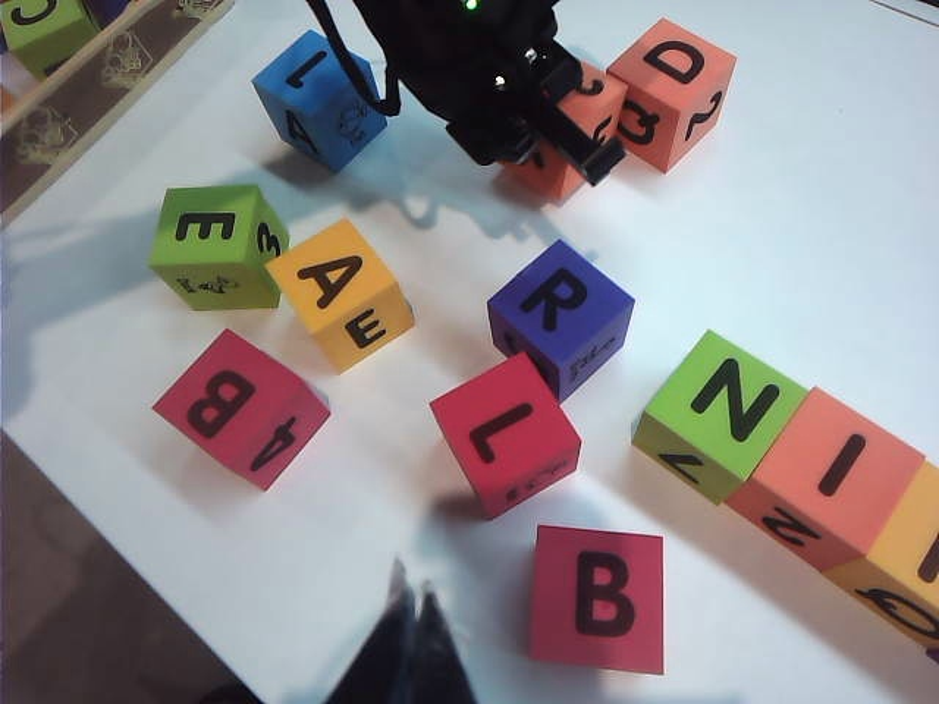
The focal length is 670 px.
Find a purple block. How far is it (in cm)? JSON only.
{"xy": [558, 314], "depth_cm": 31.5}
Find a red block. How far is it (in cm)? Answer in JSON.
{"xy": [502, 431], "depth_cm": 29.4}
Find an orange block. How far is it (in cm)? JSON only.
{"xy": [837, 475], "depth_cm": 27.3}
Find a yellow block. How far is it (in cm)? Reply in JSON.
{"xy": [341, 291], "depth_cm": 33.1}
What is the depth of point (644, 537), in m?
0.271
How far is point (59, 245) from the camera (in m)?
0.422
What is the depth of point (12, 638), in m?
1.059
